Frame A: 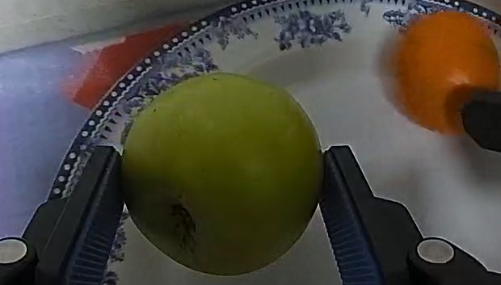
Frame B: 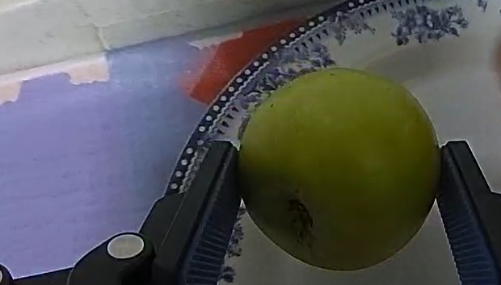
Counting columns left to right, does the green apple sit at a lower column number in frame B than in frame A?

no

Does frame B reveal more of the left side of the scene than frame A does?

yes

